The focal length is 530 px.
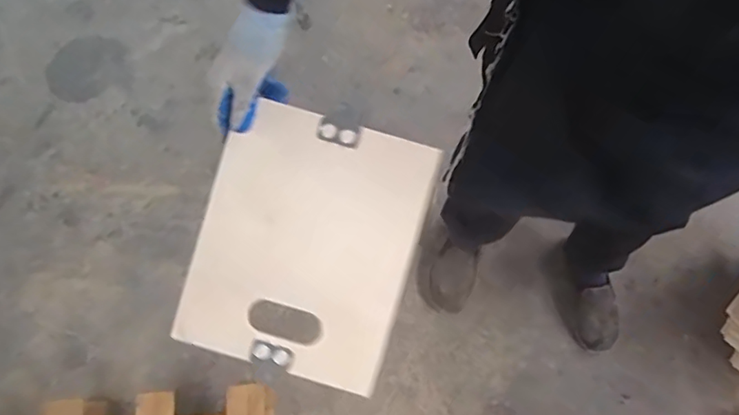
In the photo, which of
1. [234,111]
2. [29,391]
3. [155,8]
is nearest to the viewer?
[234,111]

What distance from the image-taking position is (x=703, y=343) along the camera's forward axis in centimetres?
127.5

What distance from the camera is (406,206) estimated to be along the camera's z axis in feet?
2.08

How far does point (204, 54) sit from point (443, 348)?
1.04 meters

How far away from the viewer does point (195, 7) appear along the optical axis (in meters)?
1.56

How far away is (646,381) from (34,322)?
1421 millimetres

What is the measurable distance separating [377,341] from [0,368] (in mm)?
1043

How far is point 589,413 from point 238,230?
37.85 inches

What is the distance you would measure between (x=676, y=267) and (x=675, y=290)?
0.189 feet

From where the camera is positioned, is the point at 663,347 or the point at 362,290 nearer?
the point at 362,290

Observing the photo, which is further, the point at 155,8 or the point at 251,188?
the point at 155,8

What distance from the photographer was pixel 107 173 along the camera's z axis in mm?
1347

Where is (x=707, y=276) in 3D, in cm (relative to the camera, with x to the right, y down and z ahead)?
(82.9, 16.8, 133.0)

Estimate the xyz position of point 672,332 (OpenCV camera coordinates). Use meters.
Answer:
(0.717, 0.296, 1.285)

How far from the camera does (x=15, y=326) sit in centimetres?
123.4

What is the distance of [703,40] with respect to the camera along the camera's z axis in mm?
462

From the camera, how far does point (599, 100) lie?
0.63 metres

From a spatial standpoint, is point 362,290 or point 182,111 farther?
point 182,111

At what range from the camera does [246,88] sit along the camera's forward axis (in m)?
0.58

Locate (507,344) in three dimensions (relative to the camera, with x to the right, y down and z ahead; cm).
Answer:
(31.9, 31.6, 124.7)

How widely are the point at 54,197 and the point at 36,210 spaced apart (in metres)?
0.08

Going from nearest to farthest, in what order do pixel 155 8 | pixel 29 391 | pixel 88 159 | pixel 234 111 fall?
pixel 234 111
pixel 29 391
pixel 88 159
pixel 155 8

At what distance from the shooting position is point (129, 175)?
1357mm
